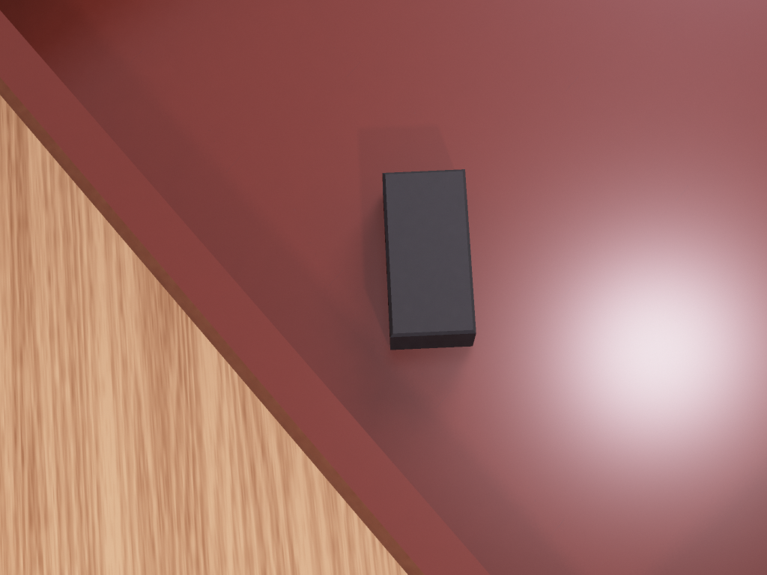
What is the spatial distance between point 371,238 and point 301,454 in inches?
3.04

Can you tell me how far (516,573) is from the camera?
394 millimetres

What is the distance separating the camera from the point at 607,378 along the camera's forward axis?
0.411m

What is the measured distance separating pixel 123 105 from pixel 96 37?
29 mm

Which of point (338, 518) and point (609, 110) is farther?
point (609, 110)

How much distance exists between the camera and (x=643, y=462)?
403 millimetres

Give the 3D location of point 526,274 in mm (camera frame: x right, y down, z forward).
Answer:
(49, -4, 421)

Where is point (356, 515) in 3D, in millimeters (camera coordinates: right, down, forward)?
(-9, 74, 402)

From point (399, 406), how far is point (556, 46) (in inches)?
5.63

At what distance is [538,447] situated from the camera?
405mm

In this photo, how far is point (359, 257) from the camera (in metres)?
0.423

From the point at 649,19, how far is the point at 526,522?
0.186 metres

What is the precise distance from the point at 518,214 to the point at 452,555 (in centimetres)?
14.3

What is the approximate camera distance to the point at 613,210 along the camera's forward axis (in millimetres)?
427

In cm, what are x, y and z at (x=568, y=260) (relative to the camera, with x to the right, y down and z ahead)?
(6.3, -0.9, 42.3)

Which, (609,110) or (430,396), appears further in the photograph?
(609,110)

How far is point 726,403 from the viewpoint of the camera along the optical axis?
1.341 ft

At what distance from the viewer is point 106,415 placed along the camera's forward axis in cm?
41.2

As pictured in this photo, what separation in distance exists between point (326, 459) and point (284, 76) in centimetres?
16.5

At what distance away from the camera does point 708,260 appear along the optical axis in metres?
0.422
